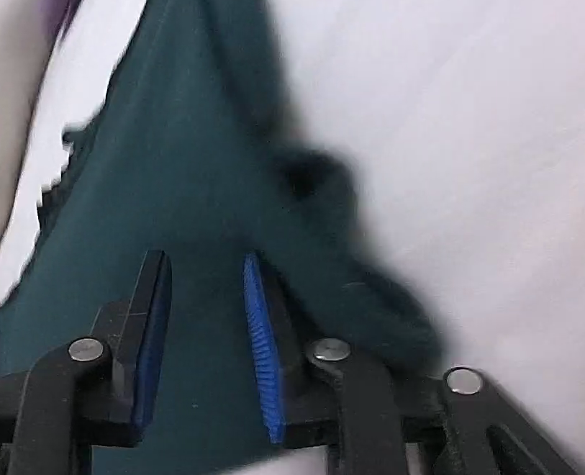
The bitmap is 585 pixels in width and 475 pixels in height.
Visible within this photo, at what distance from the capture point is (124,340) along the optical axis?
0.09 m

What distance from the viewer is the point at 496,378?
0.277 ft

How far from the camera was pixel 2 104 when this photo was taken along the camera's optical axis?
23.97 inches

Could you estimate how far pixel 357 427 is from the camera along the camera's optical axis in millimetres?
74

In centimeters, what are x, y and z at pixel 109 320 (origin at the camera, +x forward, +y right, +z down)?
(10.0, -4.3, 2.1)

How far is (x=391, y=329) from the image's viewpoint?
10.5 centimetres

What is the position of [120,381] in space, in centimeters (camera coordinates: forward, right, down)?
(8.2, -3.3, 3.1)

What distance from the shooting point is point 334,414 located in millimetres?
81

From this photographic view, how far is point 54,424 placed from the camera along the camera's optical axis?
2.54 inches

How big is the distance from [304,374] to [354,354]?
0.01m

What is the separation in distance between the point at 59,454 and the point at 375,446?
0.168 ft

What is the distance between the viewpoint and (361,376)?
87 mm
